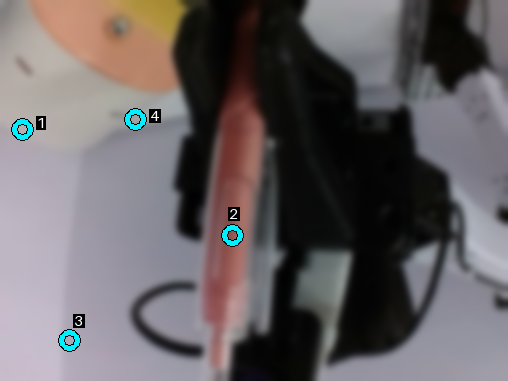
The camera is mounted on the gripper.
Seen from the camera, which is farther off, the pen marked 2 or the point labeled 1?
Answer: the point labeled 1
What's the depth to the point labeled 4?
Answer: 753 millimetres
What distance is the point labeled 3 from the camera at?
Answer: 627 millimetres
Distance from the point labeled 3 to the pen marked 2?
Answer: 738 millimetres
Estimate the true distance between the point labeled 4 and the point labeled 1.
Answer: 418 millimetres
